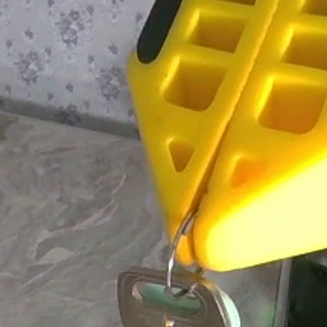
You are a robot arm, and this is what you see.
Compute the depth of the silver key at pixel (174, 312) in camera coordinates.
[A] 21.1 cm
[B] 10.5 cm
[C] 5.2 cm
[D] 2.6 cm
B
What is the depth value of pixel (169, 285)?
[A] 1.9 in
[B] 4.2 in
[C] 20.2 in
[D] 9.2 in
B
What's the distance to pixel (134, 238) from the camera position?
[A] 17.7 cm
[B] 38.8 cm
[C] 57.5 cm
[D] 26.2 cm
C
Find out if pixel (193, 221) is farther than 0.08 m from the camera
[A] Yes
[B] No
A
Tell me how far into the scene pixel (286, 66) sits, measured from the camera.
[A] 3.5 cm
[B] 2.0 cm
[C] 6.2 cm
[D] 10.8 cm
D
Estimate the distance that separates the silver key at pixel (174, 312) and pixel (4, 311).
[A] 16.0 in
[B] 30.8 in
A
